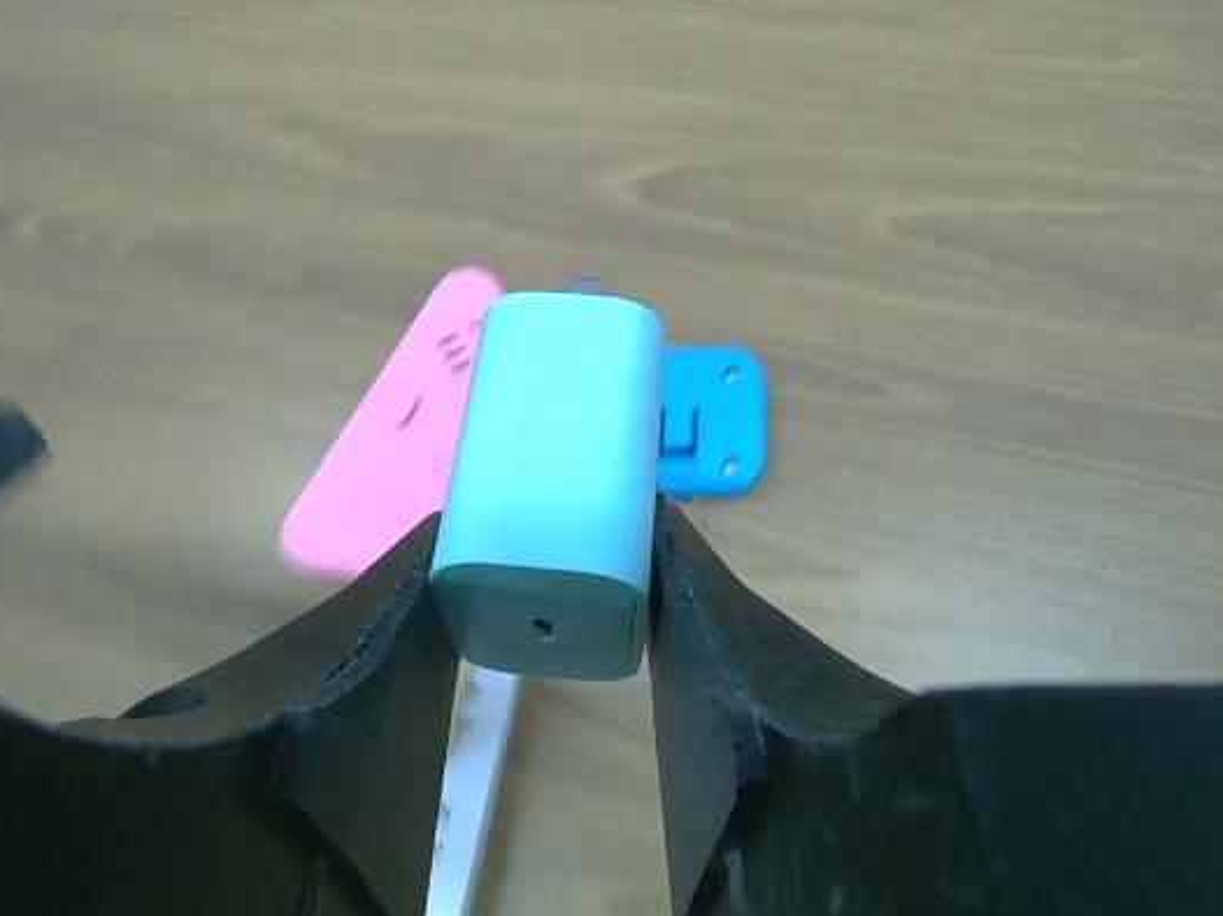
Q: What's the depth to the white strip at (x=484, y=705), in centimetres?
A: Maybe 31.8 centimetres.
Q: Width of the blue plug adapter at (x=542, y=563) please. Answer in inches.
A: Looks like 1.0 inches.
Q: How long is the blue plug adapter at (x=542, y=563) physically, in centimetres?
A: 5.2 centimetres.
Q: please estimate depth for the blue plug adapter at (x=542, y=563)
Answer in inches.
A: It's about 4.2 inches away.
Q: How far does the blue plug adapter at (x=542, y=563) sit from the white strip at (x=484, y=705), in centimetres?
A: The distance is about 22.9 centimetres.
